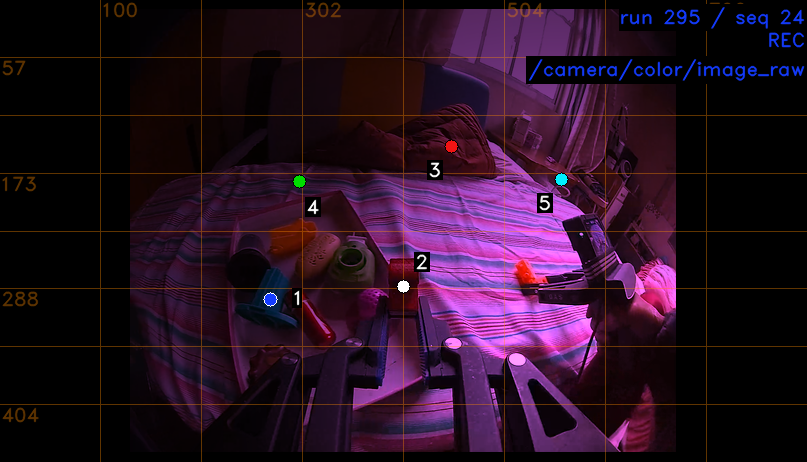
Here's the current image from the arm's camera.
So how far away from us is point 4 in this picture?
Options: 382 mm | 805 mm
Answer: 382 mm
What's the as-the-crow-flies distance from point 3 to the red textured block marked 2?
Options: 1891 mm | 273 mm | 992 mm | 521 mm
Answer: 521 mm
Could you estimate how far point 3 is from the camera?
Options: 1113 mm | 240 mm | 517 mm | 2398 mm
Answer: 517 mm
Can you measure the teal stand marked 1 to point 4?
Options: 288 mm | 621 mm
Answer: 288 mm
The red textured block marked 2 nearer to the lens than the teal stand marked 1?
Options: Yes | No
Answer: Yes
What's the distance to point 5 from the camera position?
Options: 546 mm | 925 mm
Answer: 925 mm
